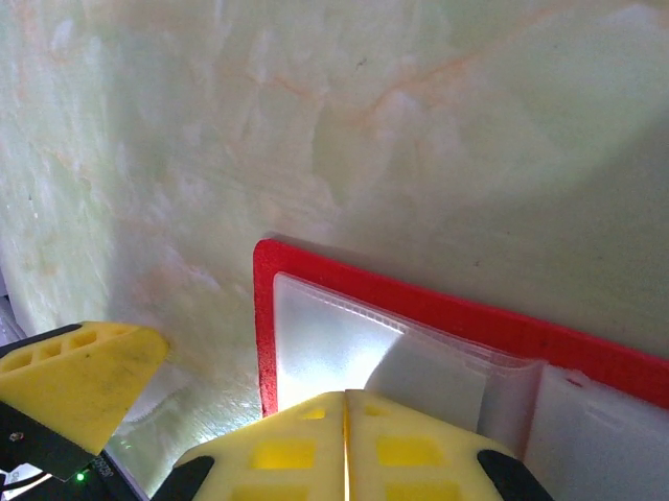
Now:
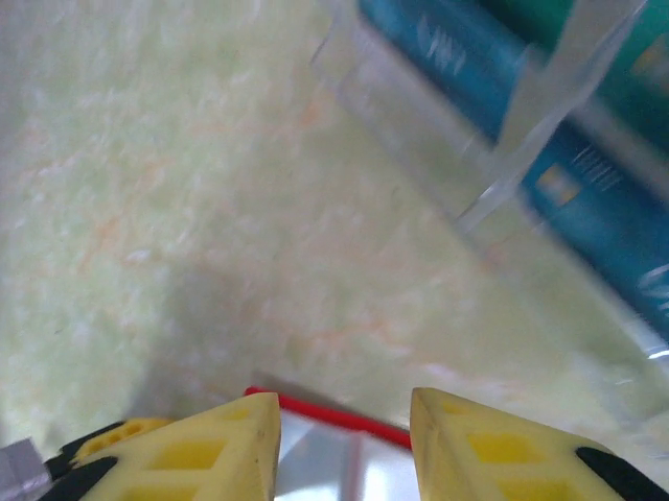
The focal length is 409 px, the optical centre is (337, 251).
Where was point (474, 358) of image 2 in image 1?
out of view
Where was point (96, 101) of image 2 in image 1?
out of view
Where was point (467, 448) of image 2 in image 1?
on the gripper
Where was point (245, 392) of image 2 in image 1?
[244, 262]
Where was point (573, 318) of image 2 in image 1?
out of view
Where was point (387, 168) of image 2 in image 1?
out of view
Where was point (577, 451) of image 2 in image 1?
on the gripper
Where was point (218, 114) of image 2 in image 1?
out of view
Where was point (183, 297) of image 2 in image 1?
[127, 90]
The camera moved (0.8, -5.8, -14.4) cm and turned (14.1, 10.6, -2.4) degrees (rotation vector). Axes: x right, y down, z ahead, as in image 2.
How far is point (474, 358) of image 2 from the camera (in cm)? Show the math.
In image 1: out of view, so can't triangulate
Depth by eye ≈ 18.2 cm
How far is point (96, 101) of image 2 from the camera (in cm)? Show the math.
In image 1: out of view, so can't triangulate
Depth by eye ≈ 32.7 cm
